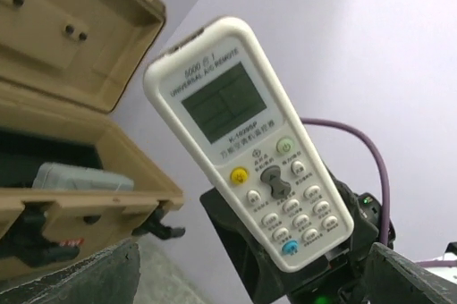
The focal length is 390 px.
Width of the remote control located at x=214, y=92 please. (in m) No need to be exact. ~0.05 metres
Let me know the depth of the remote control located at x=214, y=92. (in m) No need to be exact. ~0.15 metres
